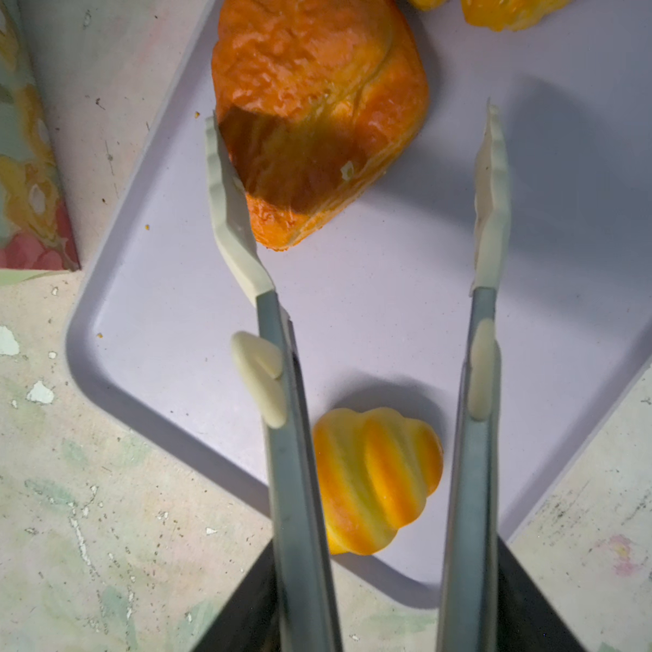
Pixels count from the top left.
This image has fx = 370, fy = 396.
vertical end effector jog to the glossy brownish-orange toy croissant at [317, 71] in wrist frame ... up 11.0 centimeters
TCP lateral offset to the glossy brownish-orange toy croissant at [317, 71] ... left 2.1 centimeters
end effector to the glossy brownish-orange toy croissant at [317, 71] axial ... 10.5 centimeters
